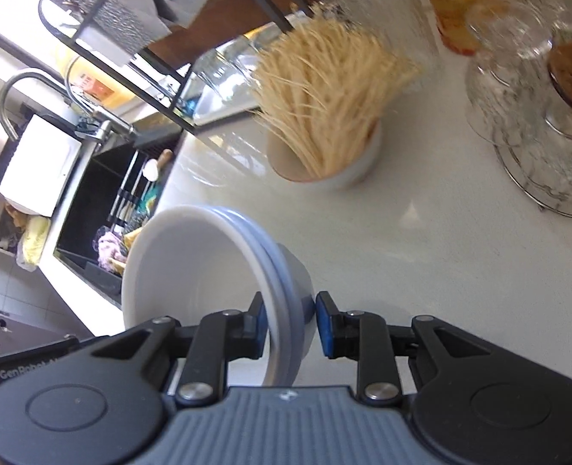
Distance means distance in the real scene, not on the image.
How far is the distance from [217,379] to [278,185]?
0.32 m

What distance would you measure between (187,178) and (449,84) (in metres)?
0.41

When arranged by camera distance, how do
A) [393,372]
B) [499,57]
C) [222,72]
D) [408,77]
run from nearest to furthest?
[393,372] → [499,57] → [408,77] → [222,72]

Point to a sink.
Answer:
(110, 197)

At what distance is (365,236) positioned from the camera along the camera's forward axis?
0.939 ft

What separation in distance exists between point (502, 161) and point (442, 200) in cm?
6.8

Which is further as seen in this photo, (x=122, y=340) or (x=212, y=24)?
(x=212, y=24)

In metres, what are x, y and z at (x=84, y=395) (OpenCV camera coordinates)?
(-0.040, 0.033, 0.047)

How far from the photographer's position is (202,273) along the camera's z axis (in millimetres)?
182

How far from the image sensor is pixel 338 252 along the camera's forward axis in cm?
29.6

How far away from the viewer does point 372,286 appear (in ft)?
0.87

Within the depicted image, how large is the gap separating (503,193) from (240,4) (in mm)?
404

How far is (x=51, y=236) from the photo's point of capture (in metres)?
0.97

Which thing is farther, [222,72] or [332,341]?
[222,72]

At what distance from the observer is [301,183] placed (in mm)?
269

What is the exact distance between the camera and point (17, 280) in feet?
4.29

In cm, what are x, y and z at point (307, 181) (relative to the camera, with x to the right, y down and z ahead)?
(1.8, -4.3, 26.4)

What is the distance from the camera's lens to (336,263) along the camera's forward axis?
294 mm
